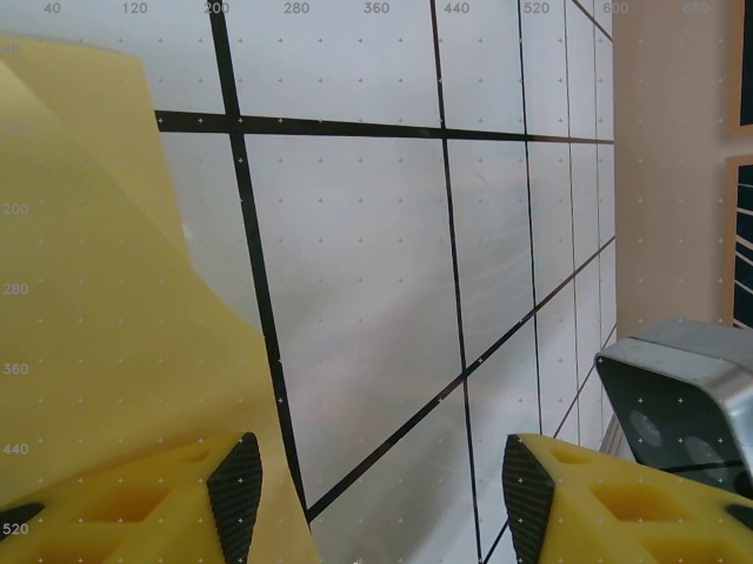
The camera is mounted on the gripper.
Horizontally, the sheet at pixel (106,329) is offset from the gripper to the left.
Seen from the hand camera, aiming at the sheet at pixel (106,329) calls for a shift up.
